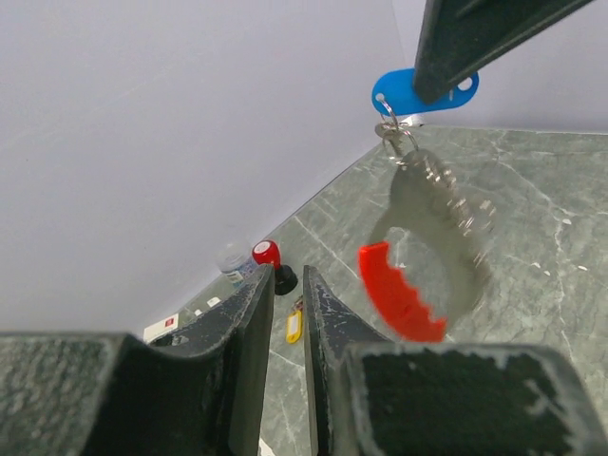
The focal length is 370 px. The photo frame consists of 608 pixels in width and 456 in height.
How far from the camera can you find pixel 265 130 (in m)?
0.62

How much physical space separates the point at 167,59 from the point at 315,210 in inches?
12.91

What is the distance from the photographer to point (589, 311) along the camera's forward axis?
34.0 cm

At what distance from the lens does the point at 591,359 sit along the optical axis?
1.014ft

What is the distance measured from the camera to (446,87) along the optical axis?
0.546 ft

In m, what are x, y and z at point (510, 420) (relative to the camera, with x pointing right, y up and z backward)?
(0.017, -0.016, -0.031)

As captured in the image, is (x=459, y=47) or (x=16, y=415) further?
(x=459, y=47)

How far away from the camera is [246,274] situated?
0.55 meters

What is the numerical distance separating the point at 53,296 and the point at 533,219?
2.064 feet

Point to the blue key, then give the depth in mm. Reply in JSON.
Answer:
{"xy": [399, 95], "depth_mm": 176}

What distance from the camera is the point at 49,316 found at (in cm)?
50.1

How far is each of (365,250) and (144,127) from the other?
16.69 inches

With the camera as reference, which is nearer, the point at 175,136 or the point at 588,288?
the point at 588,288

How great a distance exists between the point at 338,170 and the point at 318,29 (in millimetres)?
256

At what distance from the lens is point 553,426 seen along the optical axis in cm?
3.1

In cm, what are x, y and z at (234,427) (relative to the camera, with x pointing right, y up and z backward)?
(-1.3, -3.8, -7.1)

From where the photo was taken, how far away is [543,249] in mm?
412

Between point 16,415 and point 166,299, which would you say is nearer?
point 16,415
